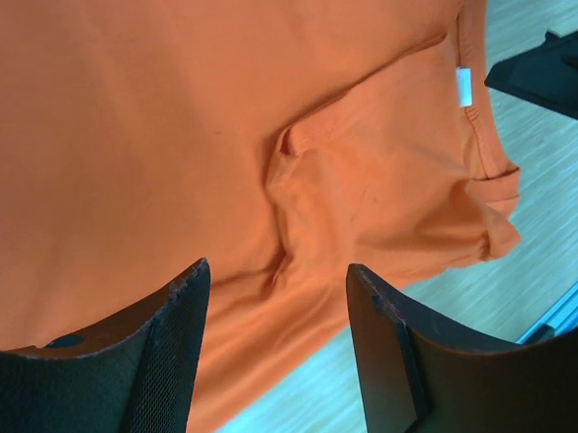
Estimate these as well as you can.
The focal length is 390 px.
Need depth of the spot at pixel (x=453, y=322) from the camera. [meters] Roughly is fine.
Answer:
0.09 m
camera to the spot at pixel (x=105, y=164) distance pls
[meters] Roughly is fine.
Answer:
0.17 m
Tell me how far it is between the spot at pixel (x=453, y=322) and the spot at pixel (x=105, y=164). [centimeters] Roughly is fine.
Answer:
16 cm
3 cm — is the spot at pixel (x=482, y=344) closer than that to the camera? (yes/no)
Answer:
No
